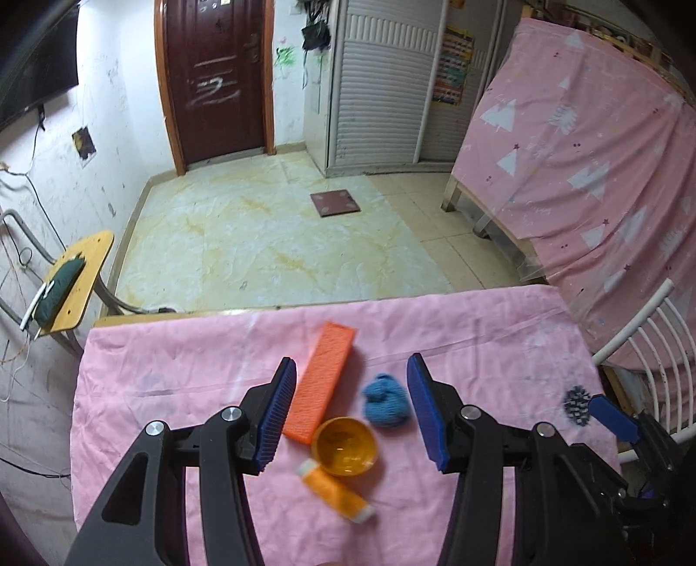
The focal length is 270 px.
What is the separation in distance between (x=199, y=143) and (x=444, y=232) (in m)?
2.103

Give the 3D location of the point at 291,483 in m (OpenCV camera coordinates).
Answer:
(-0.041, 0.131, 0.152)

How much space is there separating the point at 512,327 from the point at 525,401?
0.258ft

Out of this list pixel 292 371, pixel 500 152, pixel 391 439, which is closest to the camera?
pixel 292 371

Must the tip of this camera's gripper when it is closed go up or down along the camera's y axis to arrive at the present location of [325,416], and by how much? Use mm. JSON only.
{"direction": "down", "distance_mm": 54}

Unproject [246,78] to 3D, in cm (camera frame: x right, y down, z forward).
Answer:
(-82.3, -174.2, 147.5)

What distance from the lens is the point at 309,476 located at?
14.5 centimetres

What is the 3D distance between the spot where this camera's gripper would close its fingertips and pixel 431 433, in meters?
0.060

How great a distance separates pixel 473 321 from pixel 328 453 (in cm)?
17.5

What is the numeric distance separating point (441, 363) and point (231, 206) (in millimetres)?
1737

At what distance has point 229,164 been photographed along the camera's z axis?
1945 mm

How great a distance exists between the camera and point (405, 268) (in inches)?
53.38

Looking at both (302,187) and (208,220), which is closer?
(208,220)

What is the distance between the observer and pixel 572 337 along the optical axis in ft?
0.798

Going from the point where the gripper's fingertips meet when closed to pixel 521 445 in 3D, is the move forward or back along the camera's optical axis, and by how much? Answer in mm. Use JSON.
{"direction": "back", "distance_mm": 69}

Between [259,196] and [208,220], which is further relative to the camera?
[259,196]

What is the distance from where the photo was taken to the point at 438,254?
1.450 metres

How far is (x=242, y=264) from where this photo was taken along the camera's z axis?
1.282 m

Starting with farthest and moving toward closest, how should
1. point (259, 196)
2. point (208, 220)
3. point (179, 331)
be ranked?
1. point (259, 196)
2. point (208, 220)
3. point (179, 331)

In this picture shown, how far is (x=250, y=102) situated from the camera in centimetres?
166.5

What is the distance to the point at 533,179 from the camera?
3.359ft

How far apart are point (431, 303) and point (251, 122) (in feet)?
7.719

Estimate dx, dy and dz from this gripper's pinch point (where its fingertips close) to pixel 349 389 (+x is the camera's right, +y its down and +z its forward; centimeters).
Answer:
(0.0, 3.7, 6.8)

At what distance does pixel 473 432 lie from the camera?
0.068 metres

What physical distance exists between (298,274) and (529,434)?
4.120 ft

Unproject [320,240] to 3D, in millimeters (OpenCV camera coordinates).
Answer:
(-157, -309, 1426)

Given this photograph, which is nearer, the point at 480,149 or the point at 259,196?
the point at 480,149
